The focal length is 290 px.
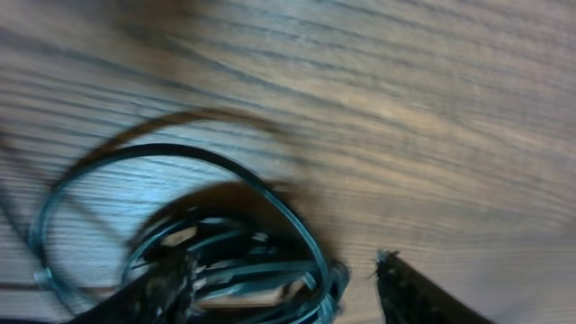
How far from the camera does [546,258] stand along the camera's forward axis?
256 millimetres

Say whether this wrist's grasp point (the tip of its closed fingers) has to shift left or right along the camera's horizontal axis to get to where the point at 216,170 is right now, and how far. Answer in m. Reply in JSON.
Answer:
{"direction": "left", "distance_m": 0.032}

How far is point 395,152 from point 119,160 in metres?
0.13

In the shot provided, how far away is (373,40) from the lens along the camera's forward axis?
121 millimetres

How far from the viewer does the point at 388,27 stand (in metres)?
0.12

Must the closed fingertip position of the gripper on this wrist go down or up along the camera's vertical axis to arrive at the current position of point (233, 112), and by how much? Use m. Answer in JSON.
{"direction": "up", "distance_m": 0.054}

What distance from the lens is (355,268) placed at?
7.75 inches

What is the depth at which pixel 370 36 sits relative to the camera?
0.12 m

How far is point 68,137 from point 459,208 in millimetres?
216

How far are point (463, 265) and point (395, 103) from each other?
167mm

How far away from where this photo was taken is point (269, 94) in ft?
0.40

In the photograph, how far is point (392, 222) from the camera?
0.596 ft

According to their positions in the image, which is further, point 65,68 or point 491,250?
point 491,250

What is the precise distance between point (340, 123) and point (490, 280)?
22.5 cm

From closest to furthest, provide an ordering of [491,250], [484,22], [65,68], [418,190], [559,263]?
[65,68] < [484,22] < [418,190] < [491,250] < [559,263]

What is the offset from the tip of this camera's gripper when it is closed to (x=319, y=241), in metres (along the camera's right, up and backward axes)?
(0.019, -0.014, -0.079)

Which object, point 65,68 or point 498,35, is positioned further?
point 498,35

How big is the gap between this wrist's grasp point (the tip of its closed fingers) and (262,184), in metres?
0.05

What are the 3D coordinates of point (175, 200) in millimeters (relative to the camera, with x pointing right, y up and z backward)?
(-53, -18, -137)

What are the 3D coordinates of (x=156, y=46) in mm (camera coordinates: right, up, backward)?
(-47, 41, -104)

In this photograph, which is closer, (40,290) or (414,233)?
(40,290)

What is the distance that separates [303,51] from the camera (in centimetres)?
11.7

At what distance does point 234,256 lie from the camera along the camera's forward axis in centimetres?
14.4

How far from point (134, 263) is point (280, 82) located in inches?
4.47

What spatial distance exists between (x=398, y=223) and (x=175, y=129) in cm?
14.1

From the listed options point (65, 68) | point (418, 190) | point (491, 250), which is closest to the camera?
point (65, 68)

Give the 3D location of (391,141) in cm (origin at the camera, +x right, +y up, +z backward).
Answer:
(5.2, 1.1, -15.0)
